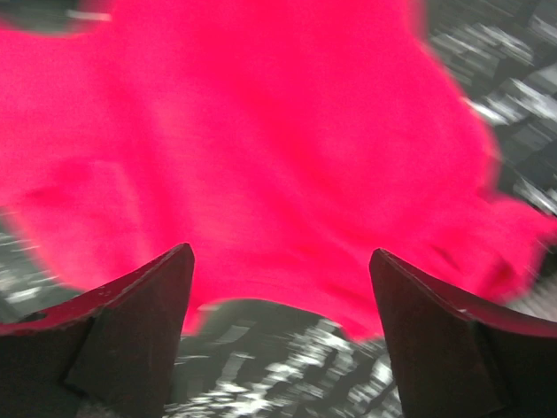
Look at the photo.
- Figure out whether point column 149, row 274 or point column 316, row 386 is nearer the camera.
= point column 149, row 274
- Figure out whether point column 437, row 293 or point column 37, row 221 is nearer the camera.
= point column 437, row 293
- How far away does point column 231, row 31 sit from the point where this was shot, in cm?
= 27.0
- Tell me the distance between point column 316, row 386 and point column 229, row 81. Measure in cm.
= 33.5
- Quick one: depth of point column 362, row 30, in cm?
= 28.7
